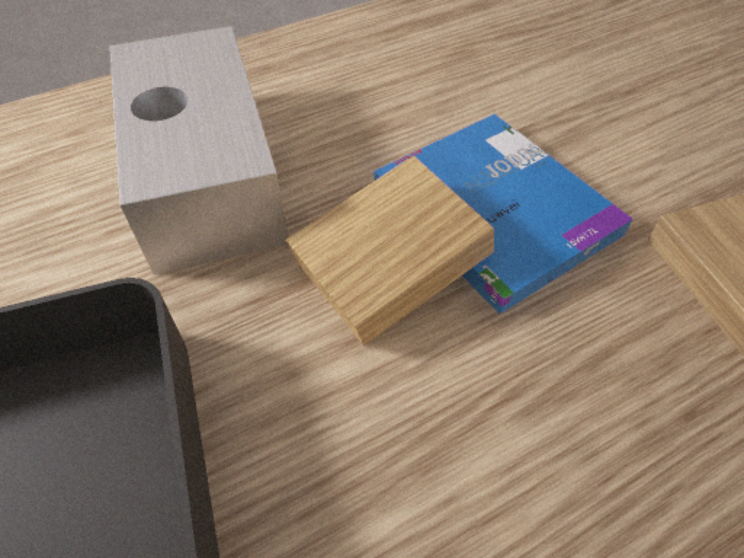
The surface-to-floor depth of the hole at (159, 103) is 0.8 inches.
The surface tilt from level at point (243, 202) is 90°.
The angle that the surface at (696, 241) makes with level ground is 1°.
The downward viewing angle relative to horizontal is 53°.
